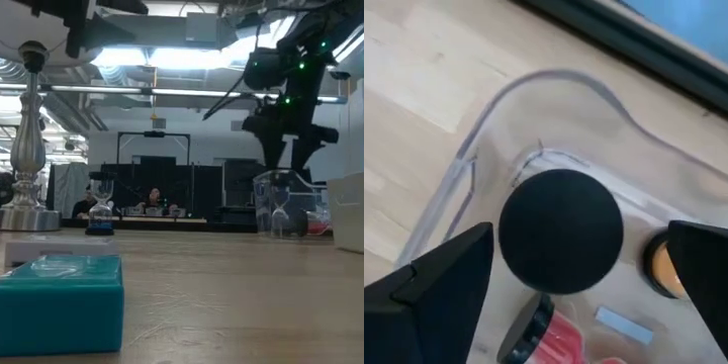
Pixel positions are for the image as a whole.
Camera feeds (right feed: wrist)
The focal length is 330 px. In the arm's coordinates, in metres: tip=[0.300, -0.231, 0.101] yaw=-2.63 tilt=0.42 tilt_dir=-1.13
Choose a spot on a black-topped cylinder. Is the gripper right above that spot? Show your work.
Black-topped cylinder: at (560, 230)
Where the gripper would land: (583, 234)
Error right in the image: about -0.008 m
Error up in the image: about 0.002 m
Image right, in the arm's axes = (cos(yaw), sin(yaw)) = (cos(-2.63), sin(-2.63)) = (-0.872, -0.490)
Image up, in the arm's axes = (-sin(yaw), cos(yaw)) = (0.490, -0.872)
Move = error right * image right + error up * image up = -0.008 * (-0.872, -0.490) + 0.002 * (0.490, -0.872) = (0.008, 0.002) m
Target = tip + move = (0.300, -0.231) + (0.008, 0.002) = (0.308, -0.229) m
Distance to move = sqrt(0.008^2 + 0.002^2) = 0.008 m
Lined up (within 0.02 m)? 0.008 < 0.02, so yes
